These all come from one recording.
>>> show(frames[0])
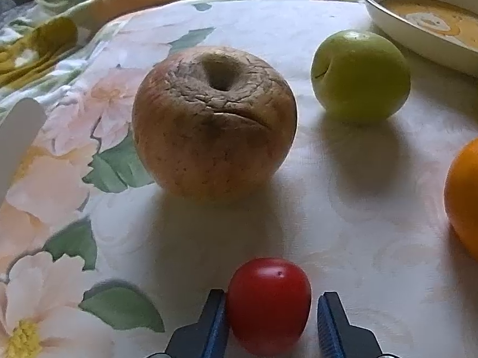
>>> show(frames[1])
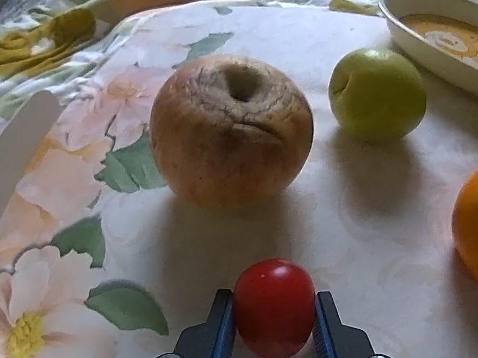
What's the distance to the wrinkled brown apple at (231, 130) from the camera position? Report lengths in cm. approximately 11.2 cm
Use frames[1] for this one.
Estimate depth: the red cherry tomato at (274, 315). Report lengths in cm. approximately 10.0 cm
